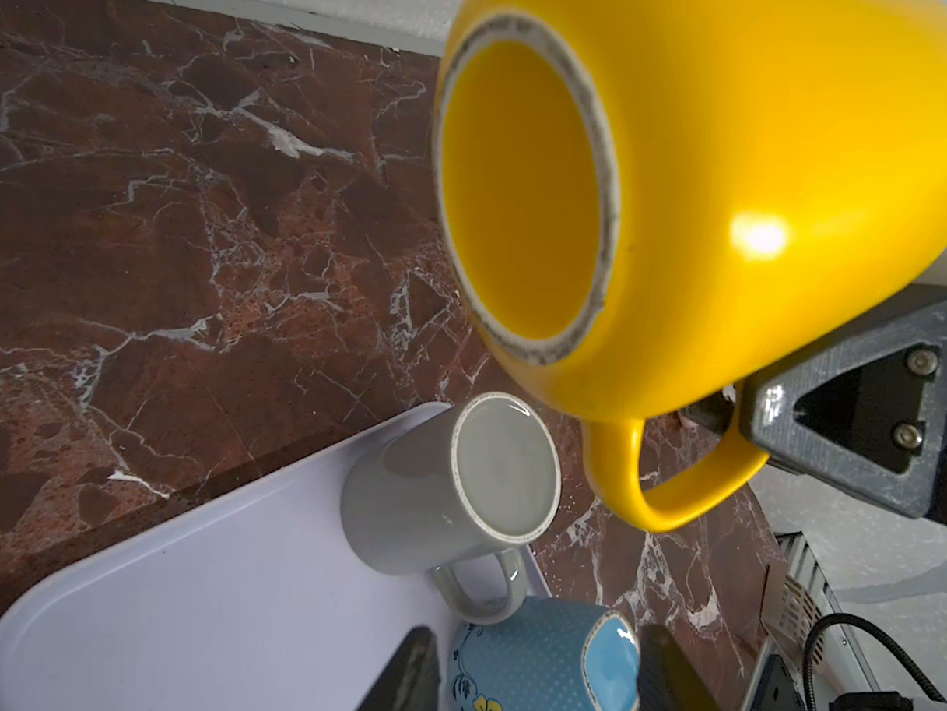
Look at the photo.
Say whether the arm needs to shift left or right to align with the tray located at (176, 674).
Left.
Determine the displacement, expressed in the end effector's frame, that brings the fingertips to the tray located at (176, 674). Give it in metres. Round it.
Left by 0.17 m / down by 0.14 m / forward by 0.10 m.
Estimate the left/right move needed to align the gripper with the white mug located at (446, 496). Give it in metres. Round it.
Left by 0.04 m.
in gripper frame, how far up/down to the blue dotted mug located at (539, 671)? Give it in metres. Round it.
Down by 0.19 m.
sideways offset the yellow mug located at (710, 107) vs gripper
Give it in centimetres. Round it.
Right by 2 cm.
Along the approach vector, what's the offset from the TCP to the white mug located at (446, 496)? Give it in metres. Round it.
0.14 m.
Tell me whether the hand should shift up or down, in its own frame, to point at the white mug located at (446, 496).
Down.
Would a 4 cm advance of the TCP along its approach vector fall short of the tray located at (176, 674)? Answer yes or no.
Yes.
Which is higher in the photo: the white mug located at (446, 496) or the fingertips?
The white mug located at (446, 496).
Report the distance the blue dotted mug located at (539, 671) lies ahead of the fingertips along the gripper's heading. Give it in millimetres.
124 mm.
